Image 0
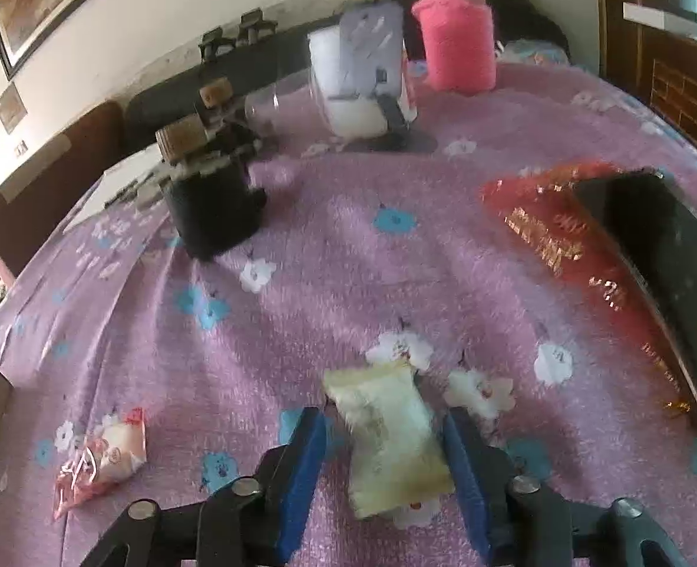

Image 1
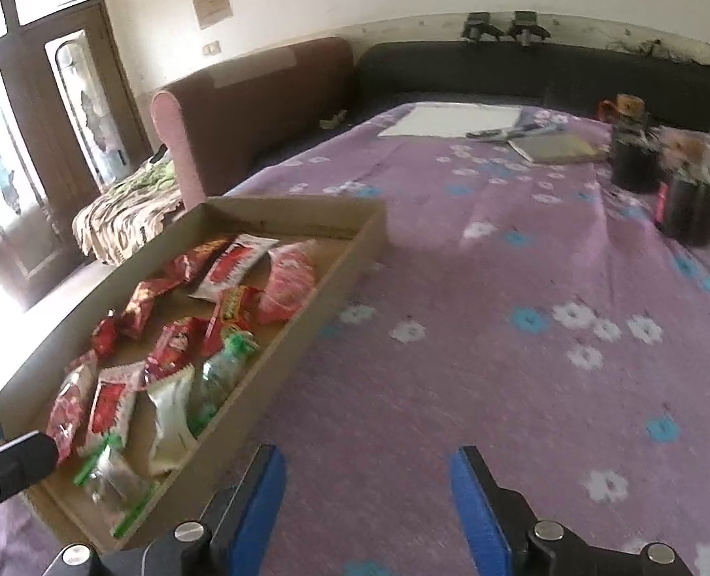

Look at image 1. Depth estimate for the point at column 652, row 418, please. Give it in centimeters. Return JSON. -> {"result_cm": 15.6}
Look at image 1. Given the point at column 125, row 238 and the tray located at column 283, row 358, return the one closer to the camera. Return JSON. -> {"result": "tray located at column 283, row 358"}
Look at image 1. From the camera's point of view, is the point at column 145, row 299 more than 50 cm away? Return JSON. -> {"result": false}
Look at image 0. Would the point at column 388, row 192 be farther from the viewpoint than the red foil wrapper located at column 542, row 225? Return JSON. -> {"result": true}
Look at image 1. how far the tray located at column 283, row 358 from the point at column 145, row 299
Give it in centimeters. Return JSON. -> {"result_cm": 14.6}
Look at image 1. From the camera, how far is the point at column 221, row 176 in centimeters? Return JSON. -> {"result_cm": 138.4}
